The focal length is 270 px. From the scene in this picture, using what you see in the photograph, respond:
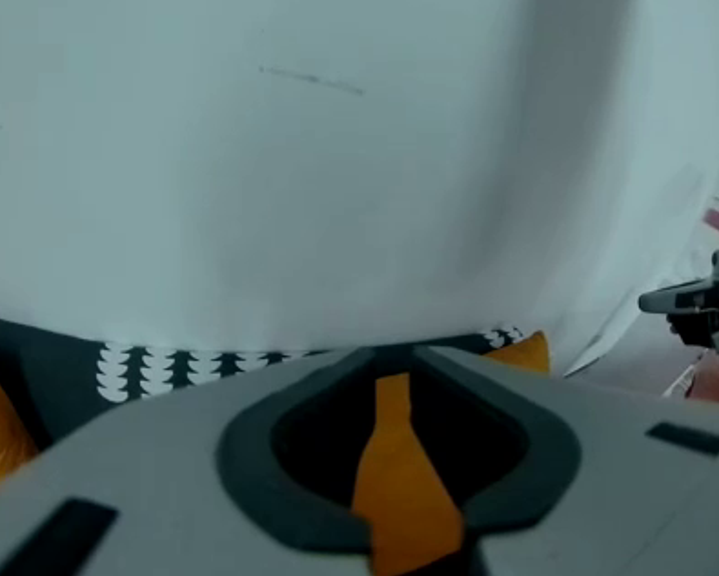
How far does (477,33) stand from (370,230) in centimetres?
24.7

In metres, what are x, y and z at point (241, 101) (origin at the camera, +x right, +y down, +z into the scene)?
(-0.106, -0.152, 0.190)

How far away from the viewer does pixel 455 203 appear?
318 millimetres

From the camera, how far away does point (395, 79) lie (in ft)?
0.668

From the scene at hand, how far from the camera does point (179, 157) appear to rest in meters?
0.209

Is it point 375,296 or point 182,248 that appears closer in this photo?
point 182,248

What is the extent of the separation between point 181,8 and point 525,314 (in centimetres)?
75.4

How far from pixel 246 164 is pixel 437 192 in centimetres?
21.2

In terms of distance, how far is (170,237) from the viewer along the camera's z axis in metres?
0.260

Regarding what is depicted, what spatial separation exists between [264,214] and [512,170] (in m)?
0.313

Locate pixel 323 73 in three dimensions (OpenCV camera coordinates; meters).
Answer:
(-0.036, -0.180, 0.189)

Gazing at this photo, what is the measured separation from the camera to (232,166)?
0.748ft

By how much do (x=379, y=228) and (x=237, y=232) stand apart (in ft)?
0.517

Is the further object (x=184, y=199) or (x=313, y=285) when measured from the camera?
(x=313, y=285)

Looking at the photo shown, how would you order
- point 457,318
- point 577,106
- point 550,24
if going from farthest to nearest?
point 457,318
point 577,106
point 550,24

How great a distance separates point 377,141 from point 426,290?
244mm

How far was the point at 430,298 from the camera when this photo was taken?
430mm

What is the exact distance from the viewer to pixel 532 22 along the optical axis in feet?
0.571

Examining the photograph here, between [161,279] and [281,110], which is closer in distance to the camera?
[281,110]

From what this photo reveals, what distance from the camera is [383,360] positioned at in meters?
0.464

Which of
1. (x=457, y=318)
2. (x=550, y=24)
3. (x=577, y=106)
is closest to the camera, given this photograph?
(x=550, y=24)

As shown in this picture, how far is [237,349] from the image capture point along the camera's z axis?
1.302 feet

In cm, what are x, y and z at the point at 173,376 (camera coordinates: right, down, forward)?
(-24.8, 12.8, 34.7)
